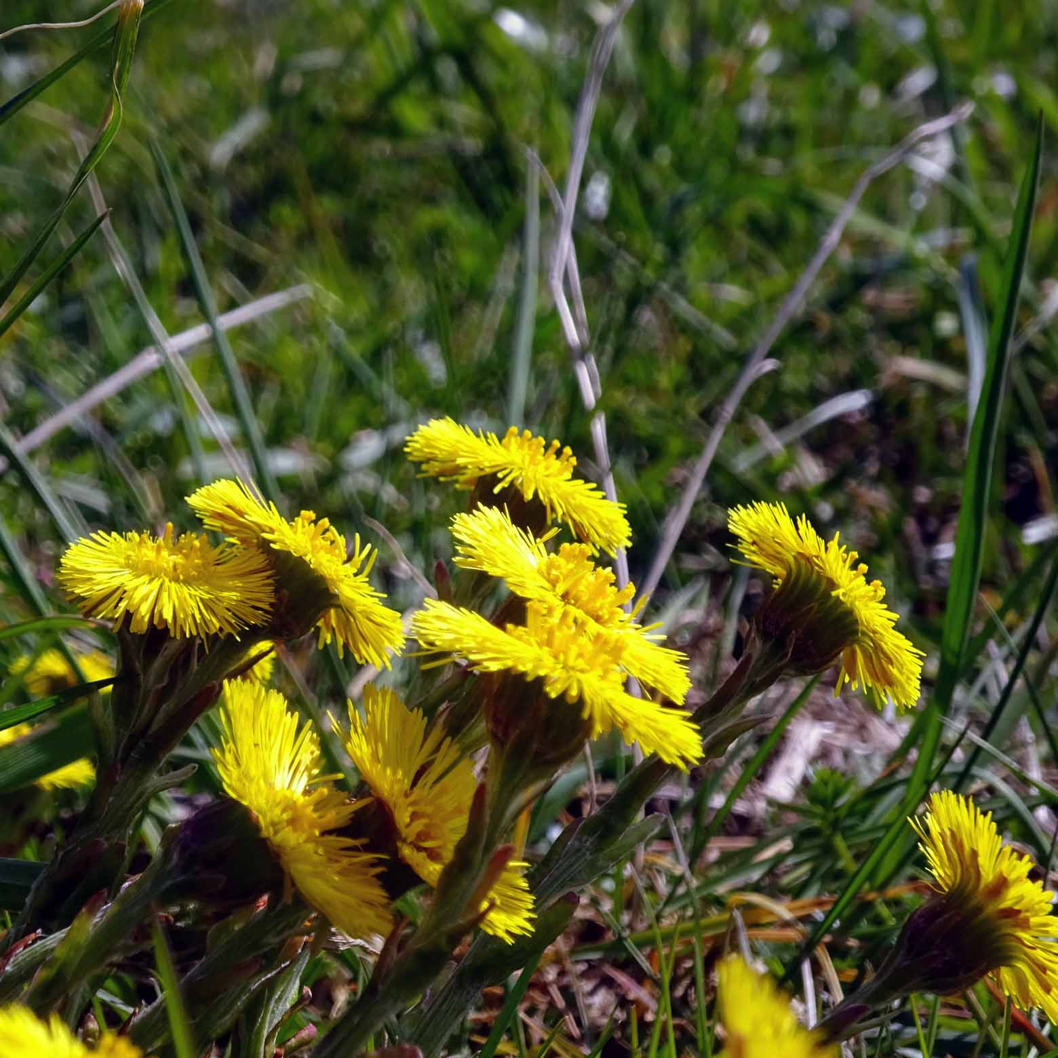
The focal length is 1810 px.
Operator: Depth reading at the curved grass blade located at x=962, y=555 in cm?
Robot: It's 20.5cm away.
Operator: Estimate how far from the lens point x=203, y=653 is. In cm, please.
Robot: The depth is 16.1cm.
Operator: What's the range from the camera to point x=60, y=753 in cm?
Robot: Around 17.1cm.
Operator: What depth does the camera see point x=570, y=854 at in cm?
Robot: Close to 15.5cm.
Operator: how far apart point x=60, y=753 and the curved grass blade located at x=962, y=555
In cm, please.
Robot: About 10.1cm, straight-line.
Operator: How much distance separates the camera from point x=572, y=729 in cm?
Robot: Close to 14.0cm.
